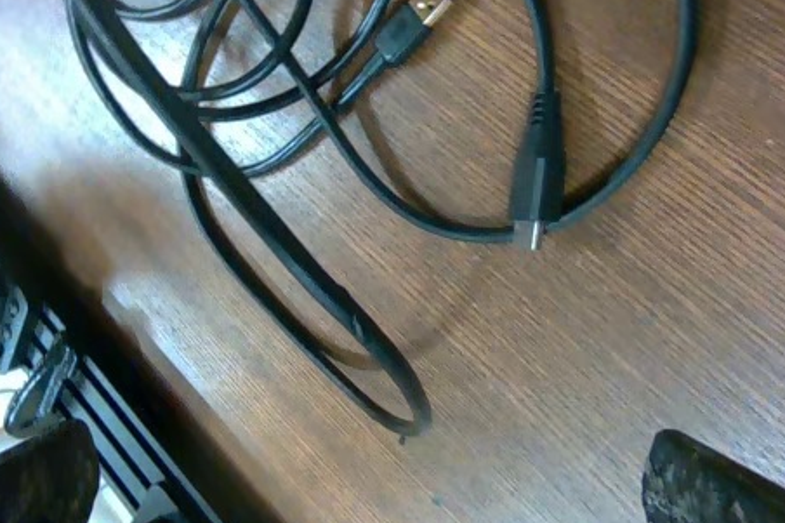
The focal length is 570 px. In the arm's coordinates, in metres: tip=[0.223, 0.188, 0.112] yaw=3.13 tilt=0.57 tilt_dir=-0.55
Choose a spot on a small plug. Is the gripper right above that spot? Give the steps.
Small plug: pixel (540, 160)
Going straight down, the gripper lands at: (542, 300)
Error right in the picture: about 0.000 m
Error up in the picture: about 0.050 m
Picture right, in the arm's axes = (cos(yaw), sin(yaw)) = (cos(3.13), sin(3.13)) = (-1.000, 0.012)
Picture up, in the arm's axes = (-sin(yaw), cos(yaw)) = (-0.012, -1.000)
Move = error right * picture right + error up * picture up = 0.000 * (-1.000, 0.012) + 0.050 * (-0.012, -1.000) = (-0.001, -0.050) m
New position = tip + move = (0.223, 0.188) + (-0.001, -0.050) = (0.222, 0.138) m
Length of the move = sqrt((-0.001)^2 + (-0.050)^2) = 0.050 m
Lined up (within 0.02 m)? 0.050 >= 0.02, so no
